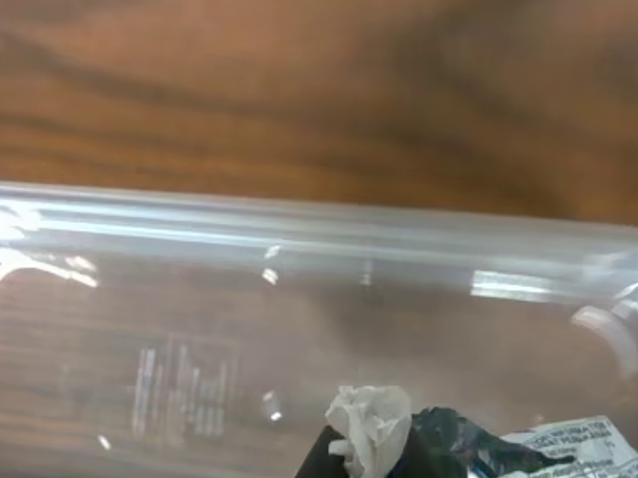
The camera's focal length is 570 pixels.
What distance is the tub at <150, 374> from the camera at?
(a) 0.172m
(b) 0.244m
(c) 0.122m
(b)
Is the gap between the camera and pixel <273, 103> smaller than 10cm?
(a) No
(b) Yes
(a)
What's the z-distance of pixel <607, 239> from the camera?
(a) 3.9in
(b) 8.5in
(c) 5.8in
(b)
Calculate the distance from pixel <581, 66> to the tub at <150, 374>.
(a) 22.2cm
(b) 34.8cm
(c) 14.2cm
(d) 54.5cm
(a)
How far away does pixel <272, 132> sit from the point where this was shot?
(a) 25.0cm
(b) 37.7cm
(a)
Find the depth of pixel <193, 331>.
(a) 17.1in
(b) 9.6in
(b)
